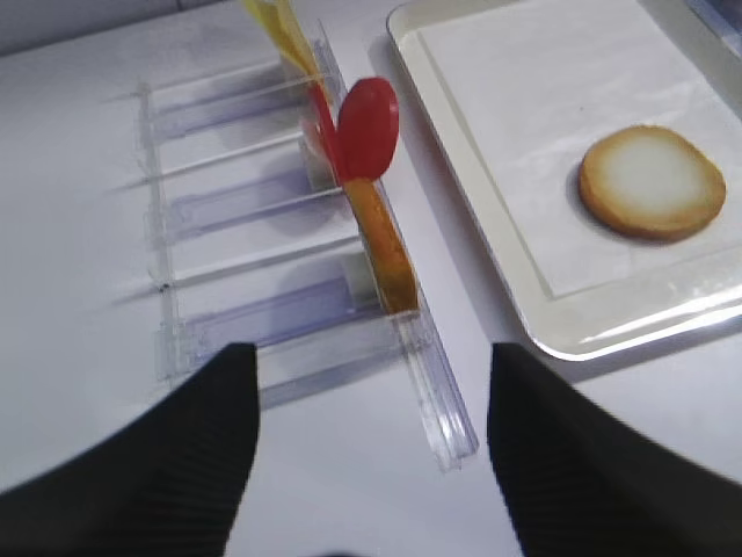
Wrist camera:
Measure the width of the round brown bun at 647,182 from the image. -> A gripper closing on the round brown bun at 647,182 needs an opening of about 9.4 centimetres.
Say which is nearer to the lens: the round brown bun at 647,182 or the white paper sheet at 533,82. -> Measured from the camera, the closer of the round brown bun at 647,182 and the white paper sheet at 533,82 is the round brown bun.
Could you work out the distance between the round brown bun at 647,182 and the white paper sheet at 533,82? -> A straight line from the round brown bun at 647,182 to the white paper sheet at 533,82 would be 13.7 centimetres long.
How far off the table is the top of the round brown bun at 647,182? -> The top of the round brown bun at 647,182 is 1.7 centimetres above the table.
